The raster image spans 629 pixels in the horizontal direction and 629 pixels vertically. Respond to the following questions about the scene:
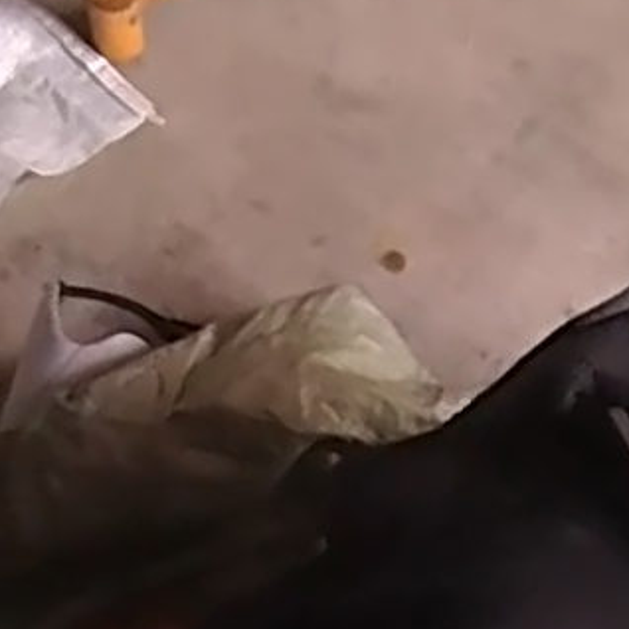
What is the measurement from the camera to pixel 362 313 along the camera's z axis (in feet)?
2.918

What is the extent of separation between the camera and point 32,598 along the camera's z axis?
80.1 cm

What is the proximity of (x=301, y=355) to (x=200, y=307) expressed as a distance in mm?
209

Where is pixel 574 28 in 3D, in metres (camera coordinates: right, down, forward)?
(0.246, -0.271, 1.161)

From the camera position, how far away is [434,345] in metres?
0.970

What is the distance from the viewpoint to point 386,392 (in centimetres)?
81.5

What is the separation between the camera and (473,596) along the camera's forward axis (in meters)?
0.406

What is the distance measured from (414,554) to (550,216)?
652mm

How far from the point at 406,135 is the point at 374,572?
0.702 m

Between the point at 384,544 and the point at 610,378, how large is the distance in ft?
0.545

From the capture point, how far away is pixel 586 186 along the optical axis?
104.3cm

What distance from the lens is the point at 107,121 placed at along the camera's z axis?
1099mm

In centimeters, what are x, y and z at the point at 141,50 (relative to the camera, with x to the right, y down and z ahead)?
(-16.2, -24.7, 112.4)

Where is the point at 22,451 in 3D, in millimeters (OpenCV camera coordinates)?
(-197, 92, 828)

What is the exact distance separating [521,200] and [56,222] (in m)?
0.393

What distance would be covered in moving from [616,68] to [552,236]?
20.8 centimetres

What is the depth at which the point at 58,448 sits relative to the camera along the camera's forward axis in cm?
81.0

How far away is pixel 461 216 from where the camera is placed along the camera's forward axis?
103.3 cm
